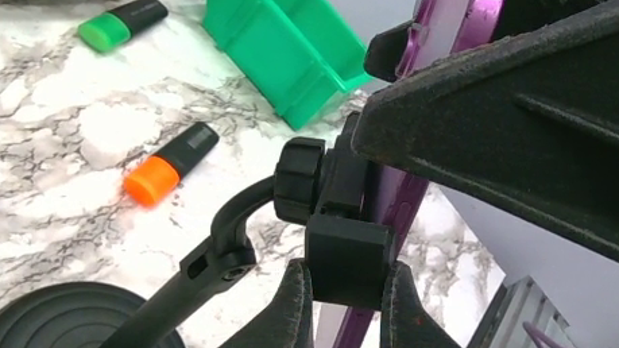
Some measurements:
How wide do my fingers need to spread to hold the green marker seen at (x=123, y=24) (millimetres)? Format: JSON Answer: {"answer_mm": 30}
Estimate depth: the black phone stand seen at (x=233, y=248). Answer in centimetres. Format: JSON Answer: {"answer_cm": 18.8}
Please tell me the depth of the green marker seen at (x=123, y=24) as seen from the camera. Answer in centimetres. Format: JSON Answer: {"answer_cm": 43.1}
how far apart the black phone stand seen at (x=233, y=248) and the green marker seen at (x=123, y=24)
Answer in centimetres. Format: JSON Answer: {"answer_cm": 33.4}
